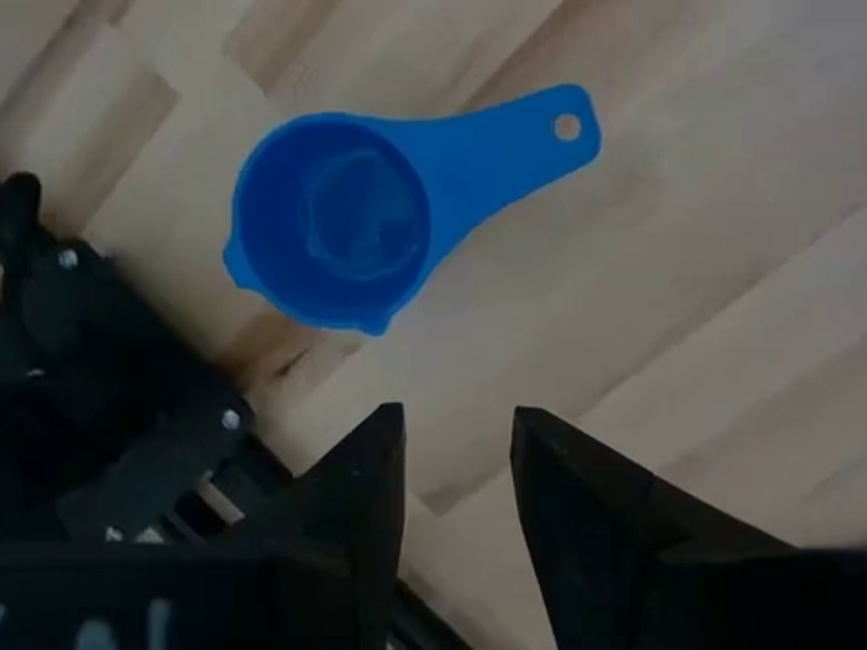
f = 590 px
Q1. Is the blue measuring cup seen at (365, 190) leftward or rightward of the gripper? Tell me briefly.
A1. left

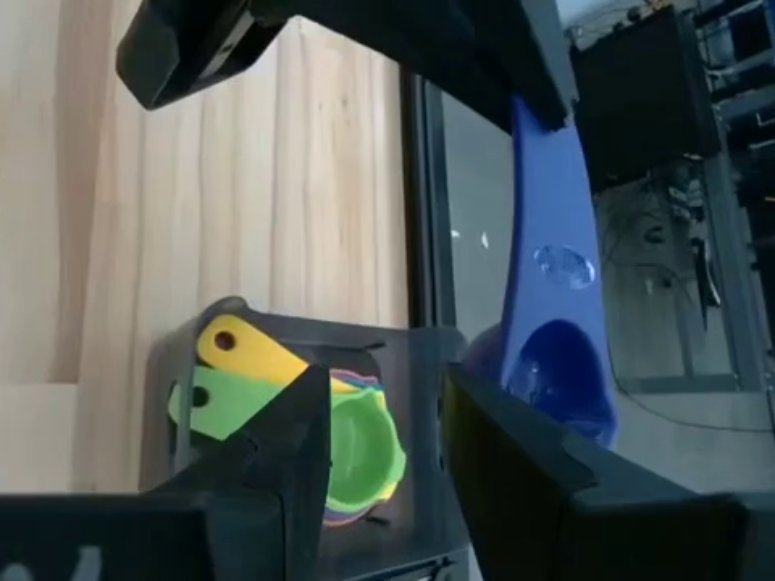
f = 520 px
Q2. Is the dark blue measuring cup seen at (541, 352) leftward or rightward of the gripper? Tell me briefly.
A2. right

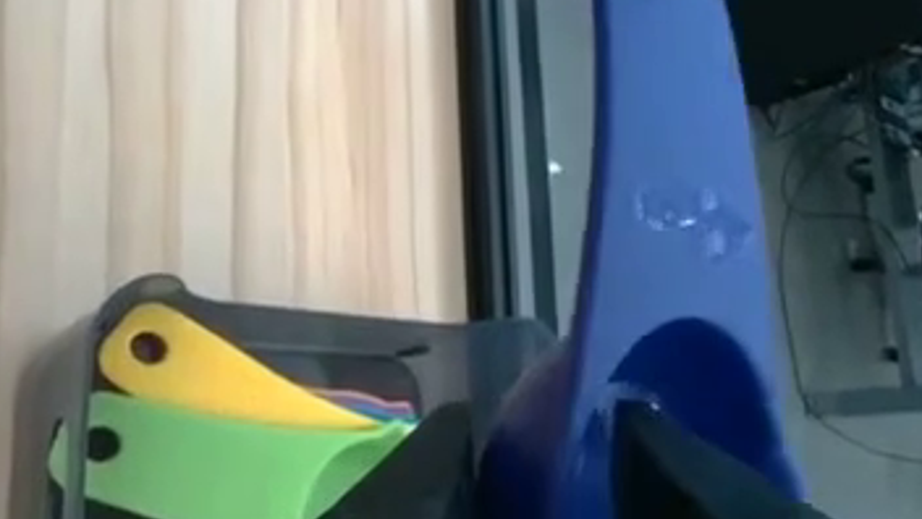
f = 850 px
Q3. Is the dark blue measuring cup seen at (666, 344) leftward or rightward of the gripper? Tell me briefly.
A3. right

